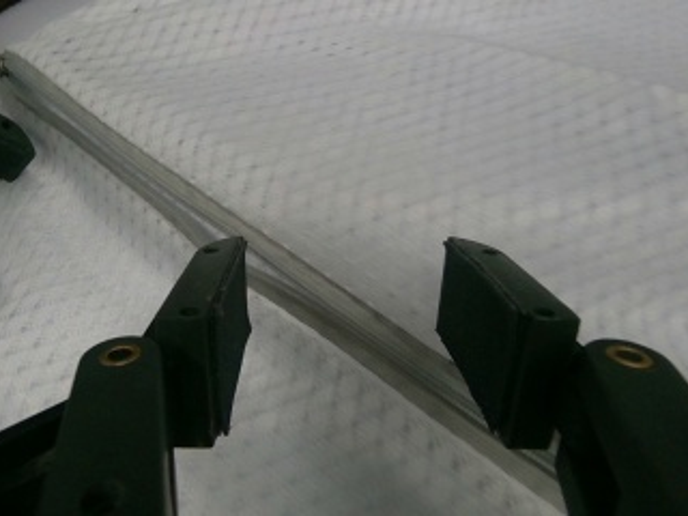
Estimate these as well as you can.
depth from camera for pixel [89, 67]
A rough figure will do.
18 centimeters
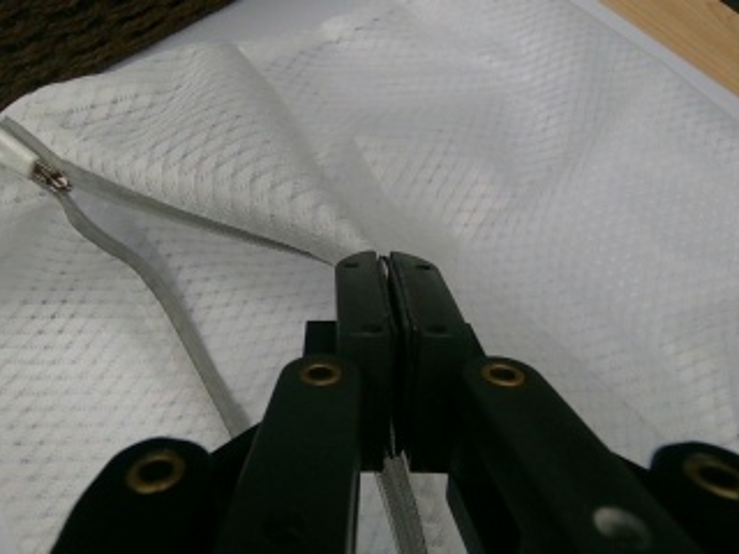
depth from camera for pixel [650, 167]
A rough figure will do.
27 centimeters
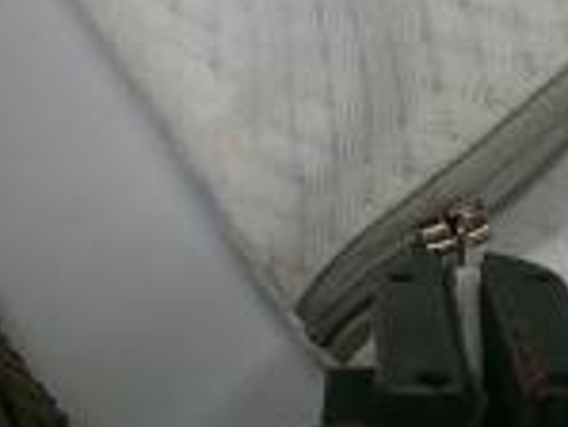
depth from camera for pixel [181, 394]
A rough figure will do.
13 centimeters
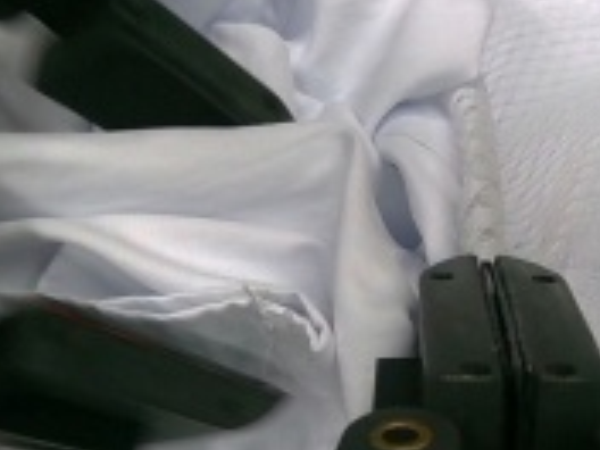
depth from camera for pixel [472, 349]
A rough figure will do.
8 centimeters
